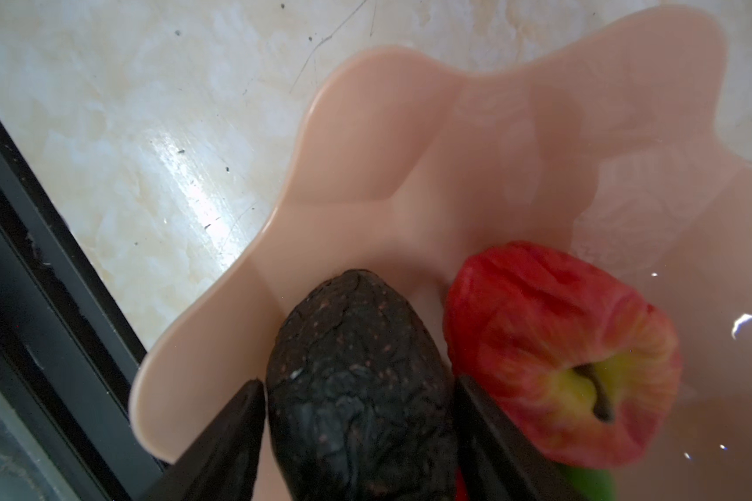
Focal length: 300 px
Question: What's the approach-axis offset to the fruit bowl @ 570,153 from the fingertips (meters)? Use a full sentence.
Answer: Only counting the approach direction, the fruit bowl @ 570,153 is forward of the fingertip plane by 0.055 metres.

Question: Fingertips: closer than 0.11 metres to the red apple @ 558,337?
Answer: yes

Question: How far is it from the fingertips to the dark bumpy avocado @ 371,452 (meters)? Use a full sentence.
Answer: The gap between the jaw tips and the dark bumpy avocado @ 371,452 is about 0.032 metres.

Question: Relative to where the hand is now, is the fruit bowl @ 570,153 left or right? Use a full sentence.
Answer: Compared with the jaws, the fruit bowl @ 570,153 is off to the right.

